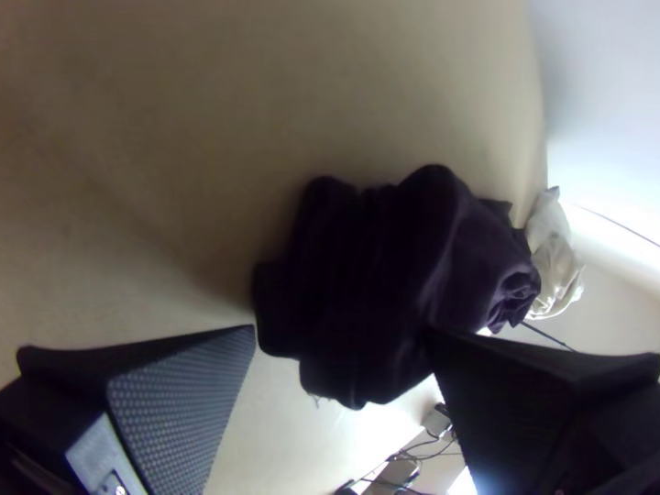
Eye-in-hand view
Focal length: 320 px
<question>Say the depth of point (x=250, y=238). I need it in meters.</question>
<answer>0.119 meters</answer>
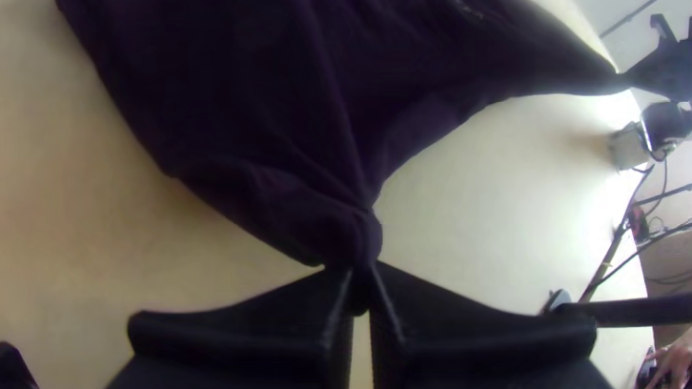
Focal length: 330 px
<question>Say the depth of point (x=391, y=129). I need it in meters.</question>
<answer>0.258 meters</answer>
